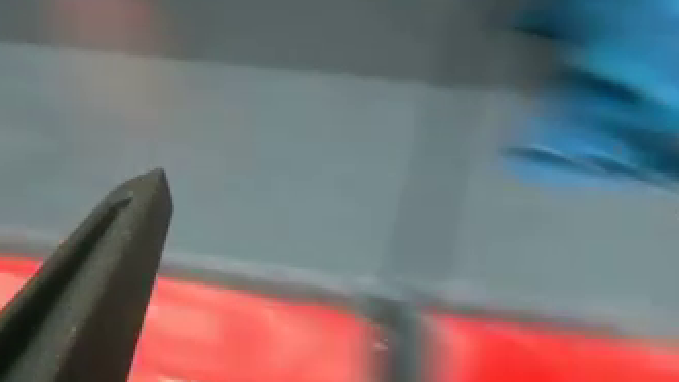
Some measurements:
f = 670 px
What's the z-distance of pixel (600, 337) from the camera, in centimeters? Approx. 19.2 cm
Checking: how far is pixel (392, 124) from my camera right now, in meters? Approx. 0.285 m
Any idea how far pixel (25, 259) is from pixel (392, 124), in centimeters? Approx. 14.9 cm
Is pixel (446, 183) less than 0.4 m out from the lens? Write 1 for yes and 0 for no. 1
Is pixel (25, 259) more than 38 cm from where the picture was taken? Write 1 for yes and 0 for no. 0
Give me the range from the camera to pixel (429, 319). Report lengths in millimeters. Approx. 204 mm
